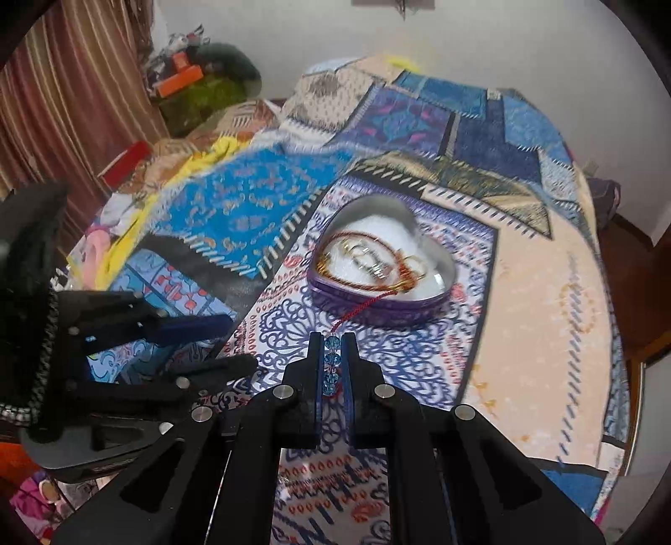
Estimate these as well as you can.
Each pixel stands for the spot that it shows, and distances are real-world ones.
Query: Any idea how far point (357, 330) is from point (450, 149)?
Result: 391 millimetres
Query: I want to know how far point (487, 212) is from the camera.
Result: 222 millimetres
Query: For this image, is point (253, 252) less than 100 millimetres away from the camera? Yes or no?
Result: no
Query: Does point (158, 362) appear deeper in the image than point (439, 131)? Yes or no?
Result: no
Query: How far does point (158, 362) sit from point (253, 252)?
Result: 128 millimetres
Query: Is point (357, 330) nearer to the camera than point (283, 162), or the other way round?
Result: point (357, 330)
